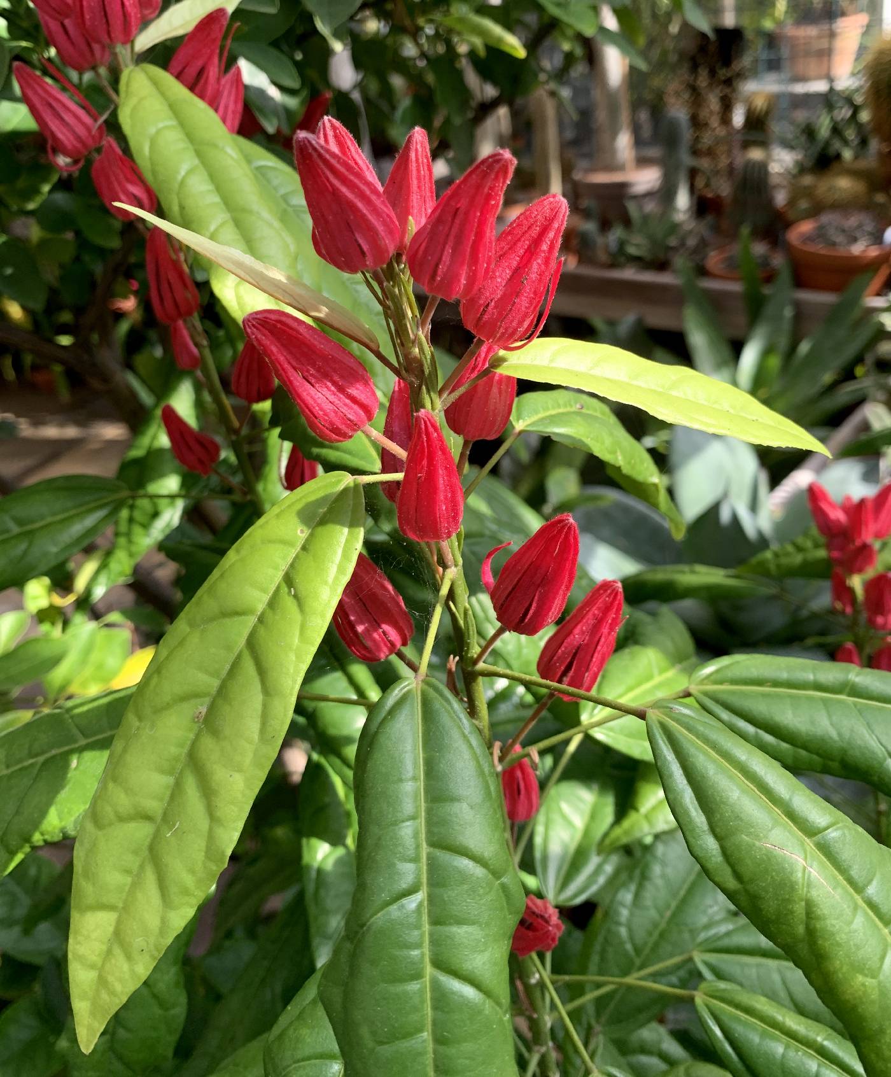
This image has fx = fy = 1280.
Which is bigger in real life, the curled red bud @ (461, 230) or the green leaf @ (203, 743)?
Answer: the green leaf
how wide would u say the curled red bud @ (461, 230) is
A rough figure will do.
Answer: 0.02m
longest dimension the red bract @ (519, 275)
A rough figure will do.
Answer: 0.04m
